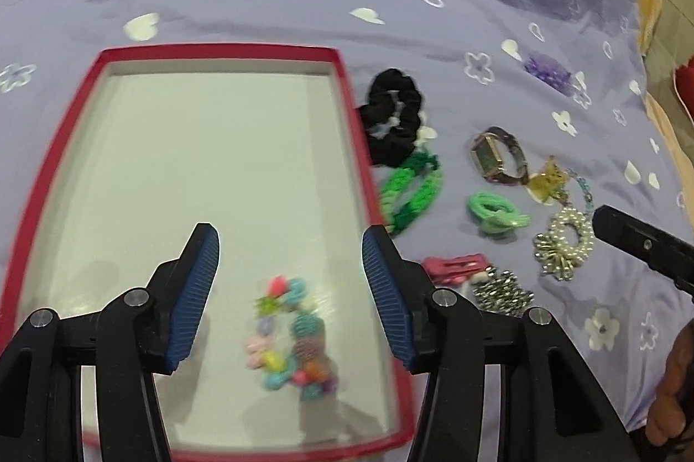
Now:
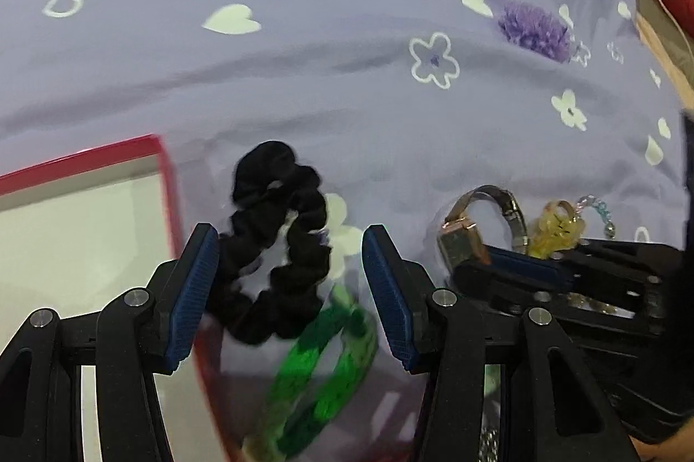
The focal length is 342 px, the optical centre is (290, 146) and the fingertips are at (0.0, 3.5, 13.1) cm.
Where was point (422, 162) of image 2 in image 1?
[467, 112]
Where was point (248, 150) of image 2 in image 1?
[383, 70]
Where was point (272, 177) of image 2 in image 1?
[393, 86]
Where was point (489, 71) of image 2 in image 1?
[513, 84]
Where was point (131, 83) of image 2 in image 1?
[305, 28]
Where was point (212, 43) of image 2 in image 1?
[355, 22]
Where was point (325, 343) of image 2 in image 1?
[416, 169]
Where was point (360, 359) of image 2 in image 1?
[435, 183]
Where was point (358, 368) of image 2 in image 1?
[434, 187]
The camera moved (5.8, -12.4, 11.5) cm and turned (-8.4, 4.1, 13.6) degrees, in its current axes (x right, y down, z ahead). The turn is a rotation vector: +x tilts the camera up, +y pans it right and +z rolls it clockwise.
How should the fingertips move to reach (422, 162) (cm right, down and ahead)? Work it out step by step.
Same point in image 1: (467, 112)
Lens distortion: too large to triangulate
Depth ≈ 18.7 cm
Right of the camera ≈ 7.6 cm
Down from the camera ≈ 1.0 cm
From the fingertips = (right, down, depth) - fingertips = (7.6, 1.0, 18.7) - (0.0, 3.5, 13.1) = (7.6, -2.5, 5.6) cm
Between the fingers? no
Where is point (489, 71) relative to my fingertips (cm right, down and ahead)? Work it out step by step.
Same point in image 1: (513, 84)
Lens distortion: too large to triangulate
Depth ≈ 22.7 cm
Right of the camera ≈ 15.3 cm
Down from the camera ≈ -5.7 cm
From the fingertips = (right, down, depth) - fingertips = (15.3, -5.7, 22.7) - (0.0, 3.5, 13.1) = (15.3, -9.2, 9.6) cm
Between the fingers? no
